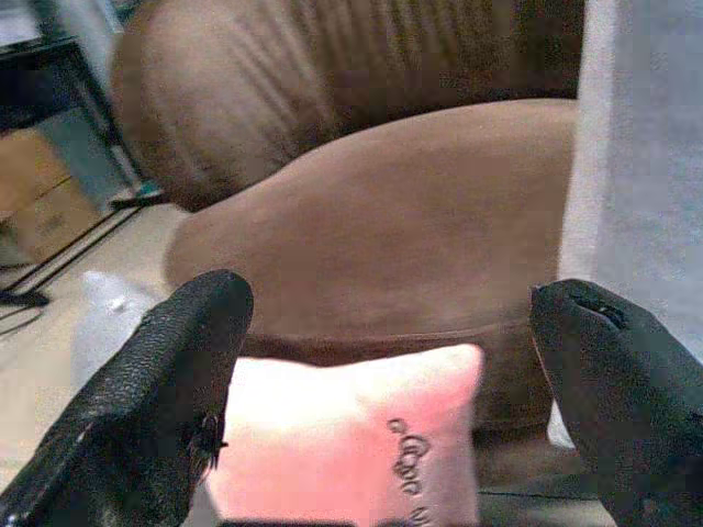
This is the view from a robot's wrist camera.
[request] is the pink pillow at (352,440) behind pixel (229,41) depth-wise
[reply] No
